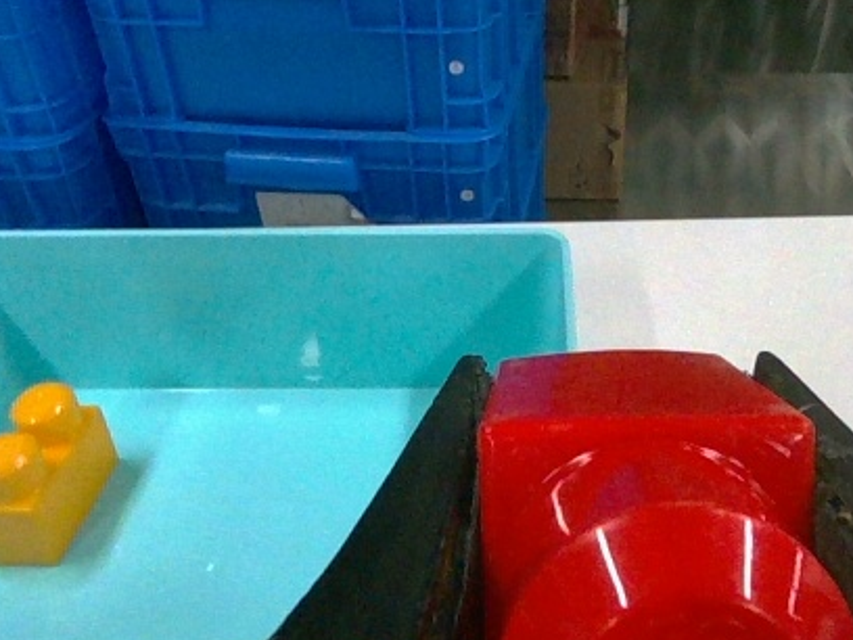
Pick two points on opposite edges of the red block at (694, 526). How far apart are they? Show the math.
Actual size ≈ 3.2 cm
Edge pixels: (483, 526), (810, 526)
Apparent size = 810 - 483 = 327 px
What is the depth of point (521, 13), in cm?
74.8
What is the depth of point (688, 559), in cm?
6.4
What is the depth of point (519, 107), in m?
0.749
